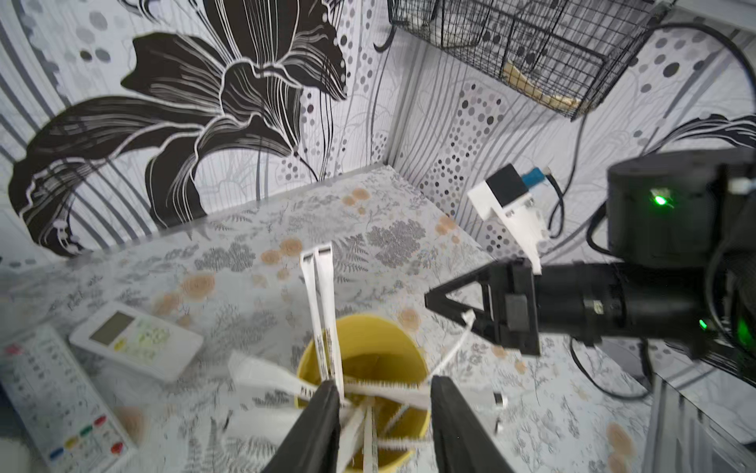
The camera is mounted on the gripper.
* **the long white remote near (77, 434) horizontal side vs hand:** Left.
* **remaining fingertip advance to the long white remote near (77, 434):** 3.4 inches.
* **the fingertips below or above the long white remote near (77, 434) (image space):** Above.
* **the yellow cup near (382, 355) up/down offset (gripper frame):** Down 5.9 inches.
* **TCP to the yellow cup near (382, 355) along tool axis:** 5.6 inches.
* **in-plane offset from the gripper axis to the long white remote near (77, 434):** Left 11.5 inches; down 7.2 inches.
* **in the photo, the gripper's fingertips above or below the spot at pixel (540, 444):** Above.
